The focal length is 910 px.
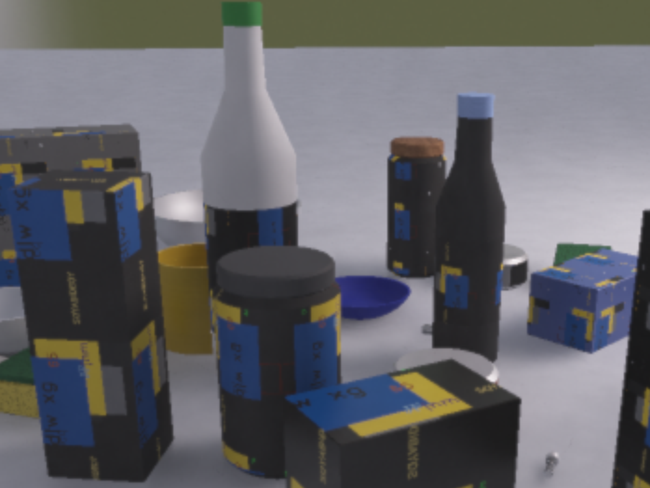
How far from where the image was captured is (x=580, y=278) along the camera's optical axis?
0.834 m

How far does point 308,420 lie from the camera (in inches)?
20.57

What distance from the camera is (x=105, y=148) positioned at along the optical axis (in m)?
0.952

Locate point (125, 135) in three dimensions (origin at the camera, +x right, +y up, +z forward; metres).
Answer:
(-0.200, 0.108, 0.955)

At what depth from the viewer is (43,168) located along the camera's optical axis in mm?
938

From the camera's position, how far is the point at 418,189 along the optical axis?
1.015 m

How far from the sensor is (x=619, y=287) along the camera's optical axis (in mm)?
827

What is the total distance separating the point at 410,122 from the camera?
2.312 m

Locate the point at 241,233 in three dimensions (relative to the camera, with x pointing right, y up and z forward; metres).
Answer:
(-0.065, 0.007, 0.727)

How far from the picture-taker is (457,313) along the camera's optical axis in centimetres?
78.0

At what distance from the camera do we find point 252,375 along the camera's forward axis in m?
0.586
